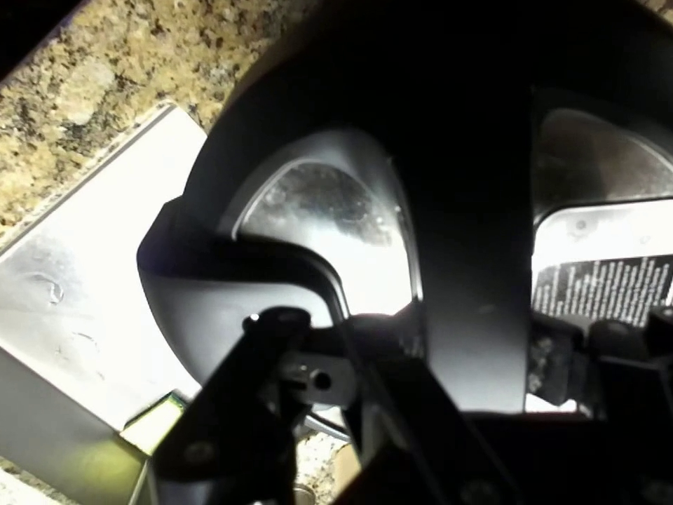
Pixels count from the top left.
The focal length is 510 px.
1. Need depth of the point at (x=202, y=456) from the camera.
Maybe 8.8 cm.
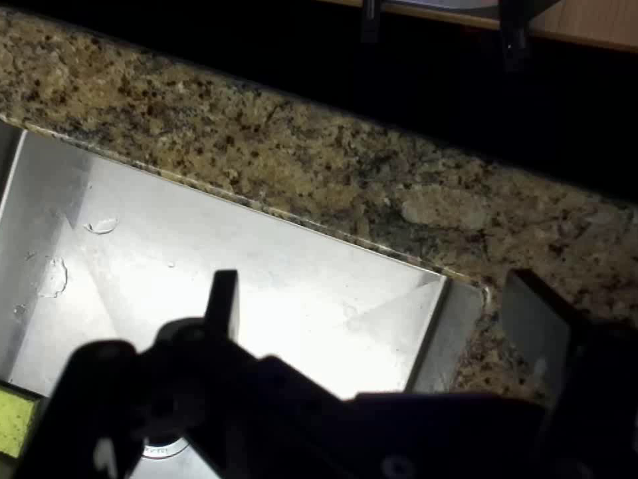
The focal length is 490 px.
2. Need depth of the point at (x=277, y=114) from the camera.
Maybe 37.7 cm.
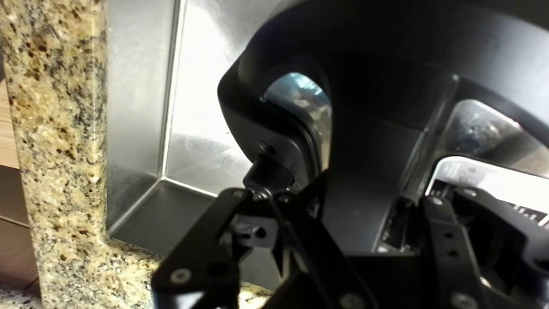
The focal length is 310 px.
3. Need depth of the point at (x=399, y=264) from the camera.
Maybe 9.4 cm.
